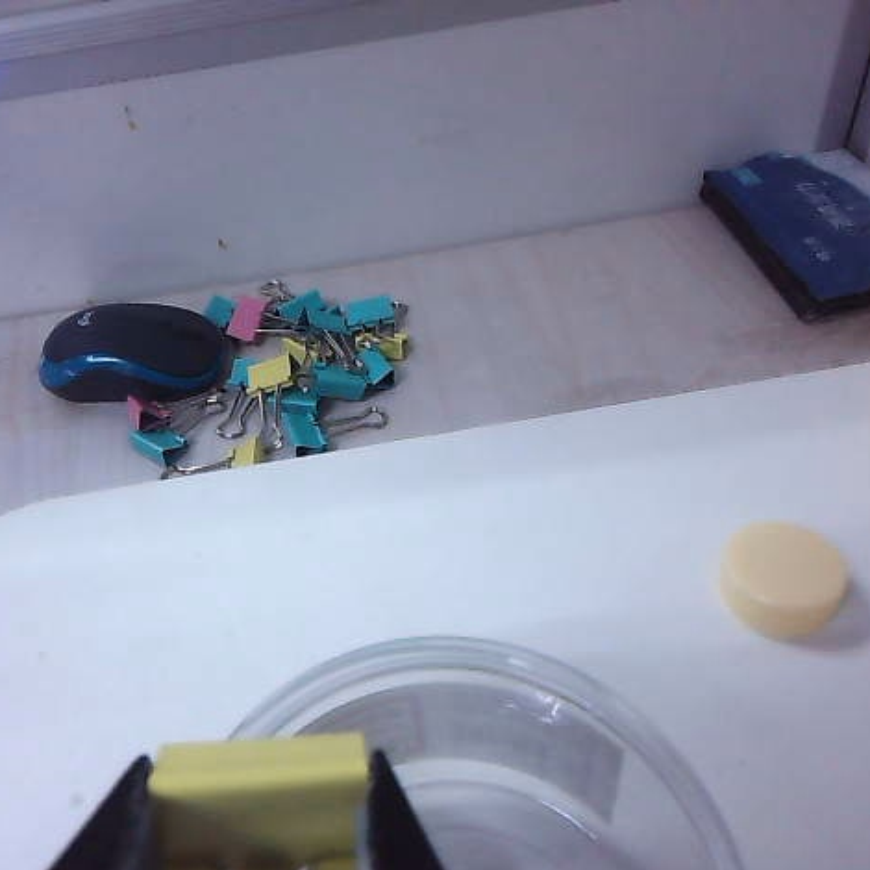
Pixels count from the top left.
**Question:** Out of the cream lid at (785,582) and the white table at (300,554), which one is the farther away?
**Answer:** the white table

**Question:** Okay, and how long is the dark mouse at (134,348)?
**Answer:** about 9.9 centimetres

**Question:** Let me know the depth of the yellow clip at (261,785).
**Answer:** about 9.5 centimetres

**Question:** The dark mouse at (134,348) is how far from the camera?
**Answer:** about 42.6 centimetres

